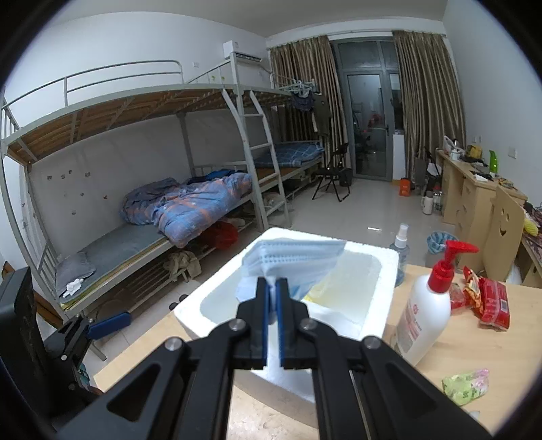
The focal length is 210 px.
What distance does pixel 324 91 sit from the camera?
2845 millimetres

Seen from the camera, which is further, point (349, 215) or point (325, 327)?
point (349, 215)

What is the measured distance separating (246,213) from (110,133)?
1.828 m

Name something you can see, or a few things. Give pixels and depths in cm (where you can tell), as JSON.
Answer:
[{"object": "clear spray bottle", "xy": [400, 250]}, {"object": "white pump bottle", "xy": [429, 308], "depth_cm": 15.7}]

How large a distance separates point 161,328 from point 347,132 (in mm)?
3713

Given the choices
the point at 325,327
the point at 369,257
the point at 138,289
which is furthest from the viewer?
the point at 138,289

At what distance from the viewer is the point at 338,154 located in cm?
233.6

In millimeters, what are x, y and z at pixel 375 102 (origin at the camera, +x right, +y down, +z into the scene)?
(1738, -2144, 2667)

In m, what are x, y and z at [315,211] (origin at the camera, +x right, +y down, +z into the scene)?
(0.529, -0.231, 2.478)

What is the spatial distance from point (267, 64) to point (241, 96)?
242.6cm

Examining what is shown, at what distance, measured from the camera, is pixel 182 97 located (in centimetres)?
139.0

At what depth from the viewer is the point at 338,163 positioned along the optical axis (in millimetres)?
2828

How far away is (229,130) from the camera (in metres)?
2.762

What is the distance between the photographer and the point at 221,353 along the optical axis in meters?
0.062

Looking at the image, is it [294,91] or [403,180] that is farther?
[403,180]

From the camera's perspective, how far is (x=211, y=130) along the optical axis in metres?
2.519

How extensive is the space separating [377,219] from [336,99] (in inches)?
86.00

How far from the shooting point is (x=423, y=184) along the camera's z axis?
2.323 metres
